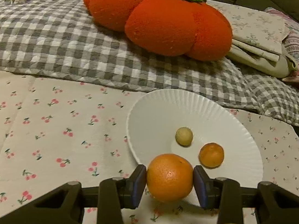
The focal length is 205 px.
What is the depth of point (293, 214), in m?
0.061
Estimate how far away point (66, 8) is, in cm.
38.3
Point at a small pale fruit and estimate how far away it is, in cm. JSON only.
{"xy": [184, 136], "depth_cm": 30.1}
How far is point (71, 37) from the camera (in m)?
0.314
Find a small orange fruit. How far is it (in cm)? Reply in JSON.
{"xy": [211, 155], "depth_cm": 28.1}
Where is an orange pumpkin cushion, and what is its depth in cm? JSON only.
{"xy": [162, 17], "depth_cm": 31.8}
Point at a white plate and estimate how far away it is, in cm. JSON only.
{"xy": [162, 113], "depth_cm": 31.3}
